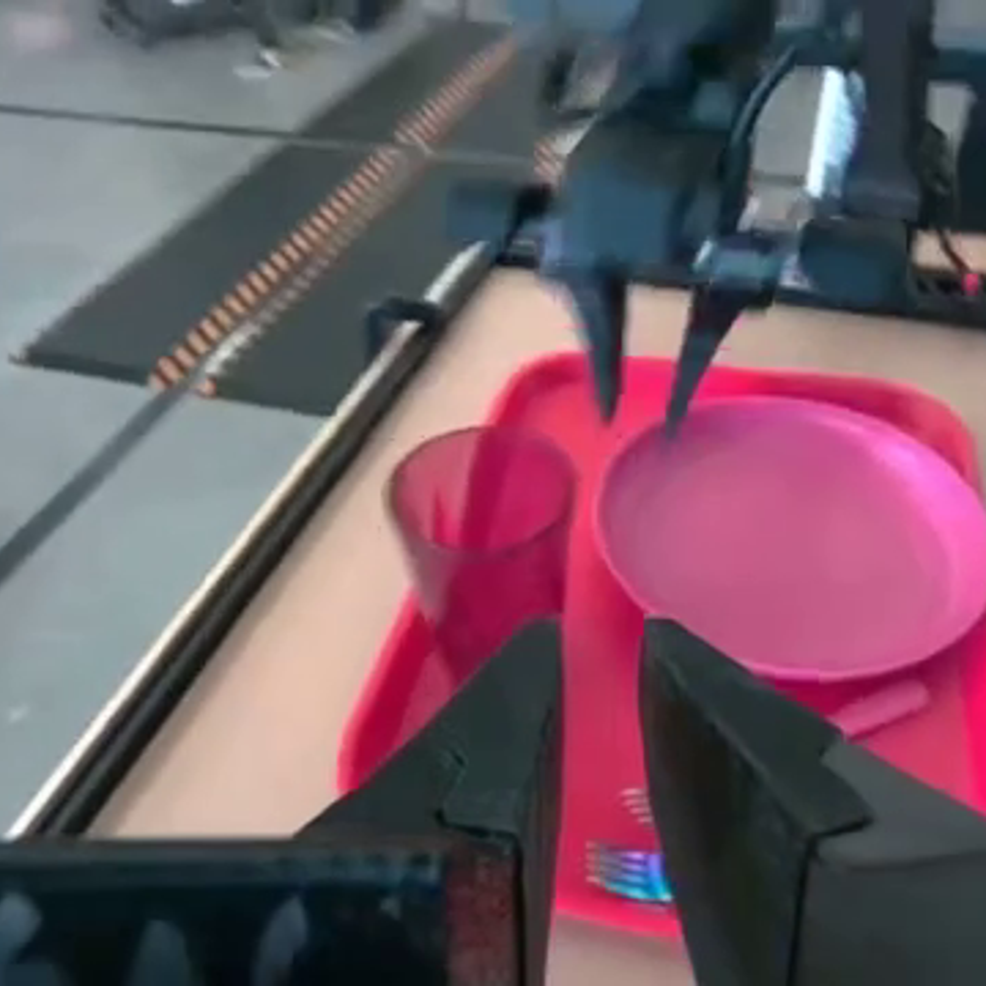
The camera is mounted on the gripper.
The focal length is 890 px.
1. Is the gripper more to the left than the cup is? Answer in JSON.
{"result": false}
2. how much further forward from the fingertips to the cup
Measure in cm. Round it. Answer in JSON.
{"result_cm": 29}
